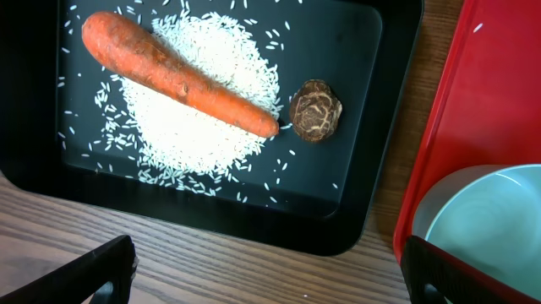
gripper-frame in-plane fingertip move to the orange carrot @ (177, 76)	6.2 cm left and 3.8 cm up
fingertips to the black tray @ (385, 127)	11.9 cm
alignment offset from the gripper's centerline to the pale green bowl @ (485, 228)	17.0 cm right and 7.5 cm down
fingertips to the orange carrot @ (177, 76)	13.7 cm
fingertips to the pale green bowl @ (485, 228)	20.9 cm
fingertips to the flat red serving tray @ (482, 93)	19.8 cm
